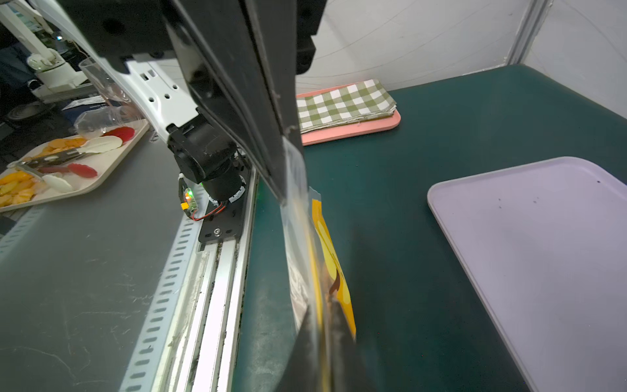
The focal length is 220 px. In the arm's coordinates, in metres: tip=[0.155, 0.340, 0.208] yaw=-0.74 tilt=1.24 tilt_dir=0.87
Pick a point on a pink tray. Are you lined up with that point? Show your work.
Pink tray: at (316, 136)
Where the gripper would land if it went straight down: (323, 316)
Offset right in the picture ~ -0.034 m
Offset up in the picture ~ 0.404 m
Picture right, in the arm's axes = (cos(yaw), sin(yaw)) = (cos(-0.74), sin(-0.74)) = (0.738, -0.674)
Picture up, in the arm's axes = (-sin(yaw), cos(yaw)) = (0.674, 0.738)
Move = offset right * picture right + offset up * picture up = -0.034 * (0.738, -0.674) + 0.404 * (0.674, 0.738) = (0.247, 0.321) m
New position = tip + move = (0.155, 0.340) + (0.247, 0.321) = (0.402, 0.661) m
Length of the move = sqrt(0.247**2 + 0.321**2) = 0.405 m
Lined up (within 0.02 m)? 0.405 >= 0.02, so no
